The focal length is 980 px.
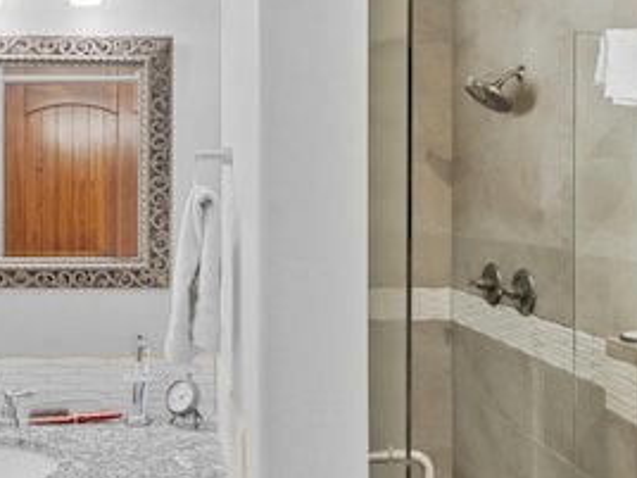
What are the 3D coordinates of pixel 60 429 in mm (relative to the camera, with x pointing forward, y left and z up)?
(2371, 630, -466)

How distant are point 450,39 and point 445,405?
1.36 meters

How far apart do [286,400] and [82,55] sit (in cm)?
125

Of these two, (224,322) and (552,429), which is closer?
(224,322)

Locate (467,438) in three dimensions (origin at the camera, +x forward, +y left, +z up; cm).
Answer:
(357, -50, -69)

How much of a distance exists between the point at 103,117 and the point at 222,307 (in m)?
0.63

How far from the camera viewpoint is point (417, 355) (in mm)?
3806

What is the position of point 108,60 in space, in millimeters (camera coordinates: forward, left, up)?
(2462, 540, 459)

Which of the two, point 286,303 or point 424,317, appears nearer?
point 286,303

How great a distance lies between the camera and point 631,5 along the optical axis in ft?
8.28

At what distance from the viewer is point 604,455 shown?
8.00 ft

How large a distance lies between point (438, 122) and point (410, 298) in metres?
2.18

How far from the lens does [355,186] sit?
5.29 ft

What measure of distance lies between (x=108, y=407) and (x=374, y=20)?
129cm

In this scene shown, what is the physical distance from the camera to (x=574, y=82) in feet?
7.75

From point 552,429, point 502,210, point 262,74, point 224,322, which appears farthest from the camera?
point 502,210

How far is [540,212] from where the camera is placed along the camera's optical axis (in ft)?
9.94

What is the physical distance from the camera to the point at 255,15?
161 centimetres

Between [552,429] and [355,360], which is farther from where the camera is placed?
[552,429]

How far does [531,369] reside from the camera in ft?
10.1

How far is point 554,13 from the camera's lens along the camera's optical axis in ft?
9.67

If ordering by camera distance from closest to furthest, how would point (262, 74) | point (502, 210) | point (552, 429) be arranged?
point (262, 74)
point (552, 429)
point (502, 210)

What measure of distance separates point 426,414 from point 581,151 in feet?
5.63
